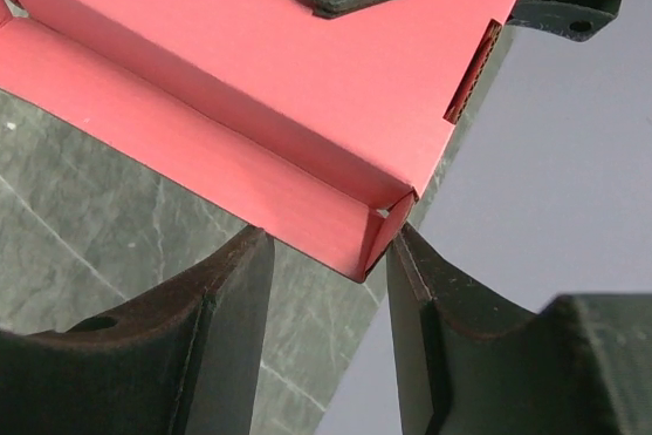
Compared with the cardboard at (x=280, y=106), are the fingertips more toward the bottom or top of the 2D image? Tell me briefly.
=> The fingertips are nearer the bottom of the 2D image than the cardboard at (x=280, y=106).
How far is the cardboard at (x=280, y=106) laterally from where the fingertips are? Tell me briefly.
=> For the cardboard at (x=280, y=106): 1.2 cm left.
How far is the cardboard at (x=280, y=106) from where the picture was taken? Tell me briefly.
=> It's roughly 12.6 cm from the lens.
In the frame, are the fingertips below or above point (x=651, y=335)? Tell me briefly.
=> In the frame, the fingertips are above point (x=651, y=335).
